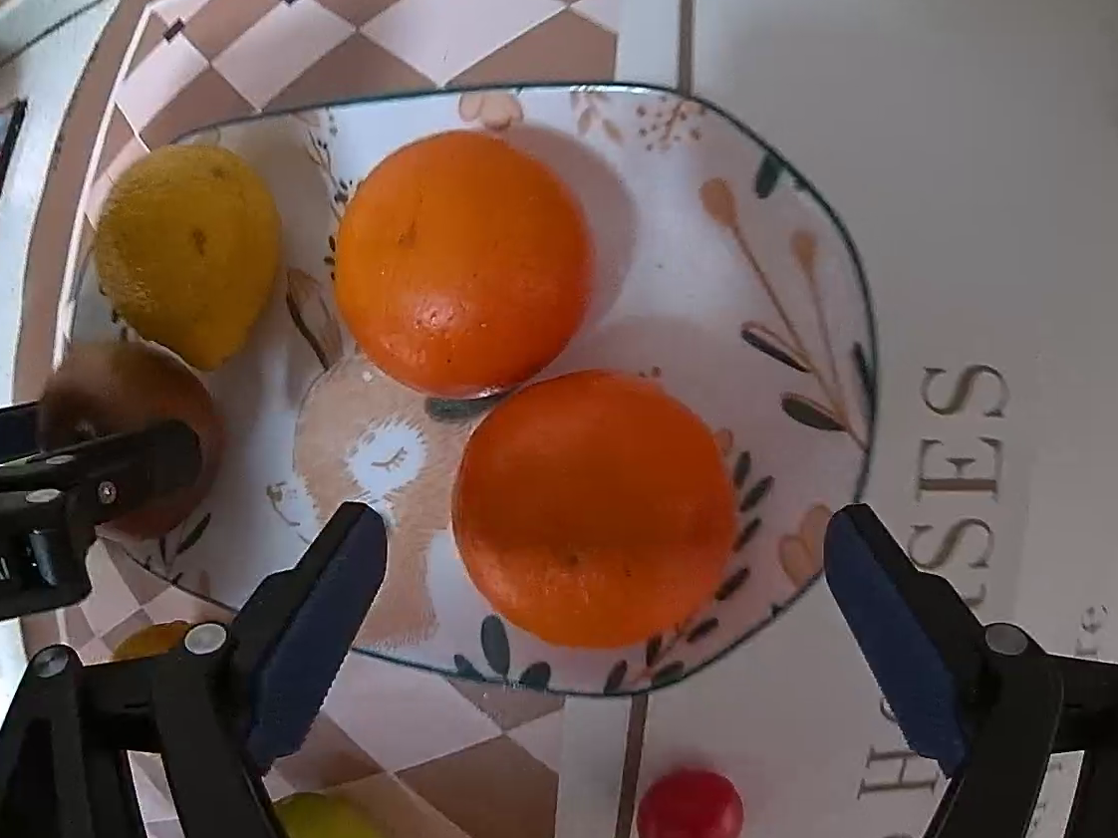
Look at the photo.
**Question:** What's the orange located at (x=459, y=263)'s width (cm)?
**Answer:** 6.0 centimetres

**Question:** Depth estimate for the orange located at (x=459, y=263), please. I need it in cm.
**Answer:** 12.4 centimetres

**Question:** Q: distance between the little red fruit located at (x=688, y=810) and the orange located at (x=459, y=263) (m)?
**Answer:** 0.156 metres

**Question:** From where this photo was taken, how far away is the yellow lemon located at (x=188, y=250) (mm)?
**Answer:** 133 millimetres

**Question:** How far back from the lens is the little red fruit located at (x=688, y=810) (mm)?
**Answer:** 134 millimetres

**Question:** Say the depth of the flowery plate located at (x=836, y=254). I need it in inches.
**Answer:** 5.5 inches

